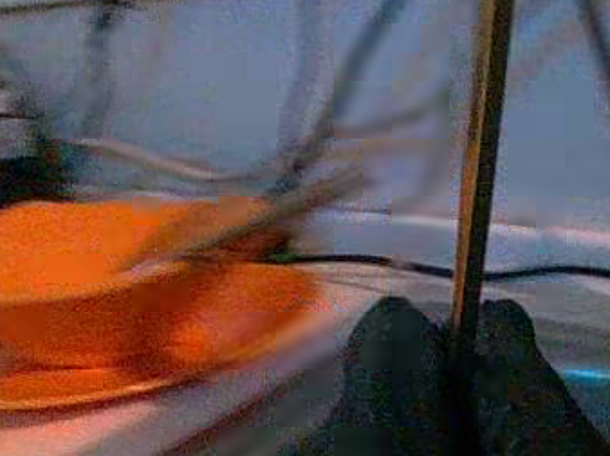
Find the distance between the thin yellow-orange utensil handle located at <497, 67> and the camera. about 7.0 cm
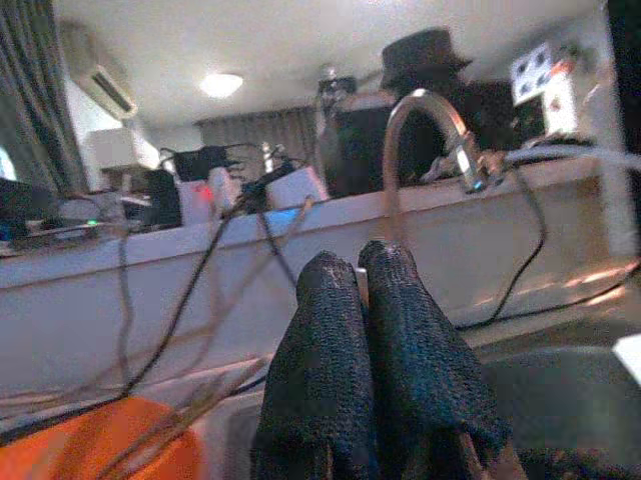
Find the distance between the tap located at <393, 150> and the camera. about 48.2 cm
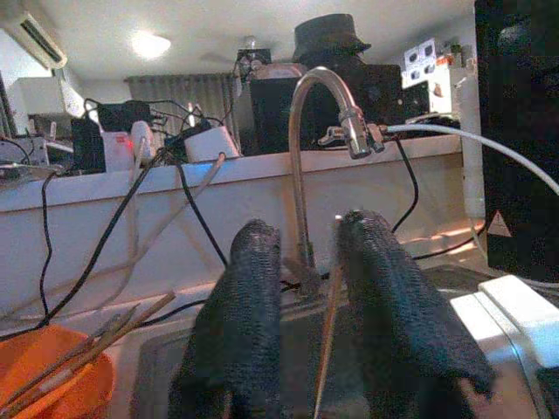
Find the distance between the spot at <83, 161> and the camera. about 51.2 cm
